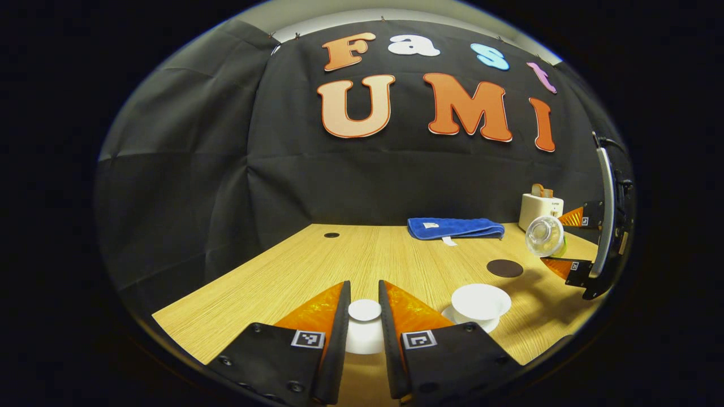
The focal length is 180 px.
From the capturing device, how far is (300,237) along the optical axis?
596 millimetres

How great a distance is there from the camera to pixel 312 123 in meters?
0.652

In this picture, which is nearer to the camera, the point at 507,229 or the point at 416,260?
the point at 416,260

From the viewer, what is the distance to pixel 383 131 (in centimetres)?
61.6

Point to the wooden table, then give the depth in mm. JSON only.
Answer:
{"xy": [317, 265], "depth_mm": 388}

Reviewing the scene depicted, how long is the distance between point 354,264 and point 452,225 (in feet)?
1.365

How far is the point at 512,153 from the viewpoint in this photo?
0.502 meters

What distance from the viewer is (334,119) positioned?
0.639 meters

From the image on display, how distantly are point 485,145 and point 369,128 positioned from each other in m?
0.458

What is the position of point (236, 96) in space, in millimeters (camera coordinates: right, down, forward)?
(-477, -476, 433)

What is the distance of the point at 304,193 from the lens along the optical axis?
0.727m

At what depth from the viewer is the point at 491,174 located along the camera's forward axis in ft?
1.853

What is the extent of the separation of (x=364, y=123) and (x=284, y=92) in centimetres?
40.3

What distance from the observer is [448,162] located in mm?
601

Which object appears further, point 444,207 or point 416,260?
point 444,207

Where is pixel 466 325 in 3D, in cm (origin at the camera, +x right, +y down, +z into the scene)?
(5.3, 6.8, 6.1)

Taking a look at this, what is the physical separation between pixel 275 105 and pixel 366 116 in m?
0.390

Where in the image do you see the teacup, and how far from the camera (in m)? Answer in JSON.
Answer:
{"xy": [481, 299], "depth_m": 0.171}
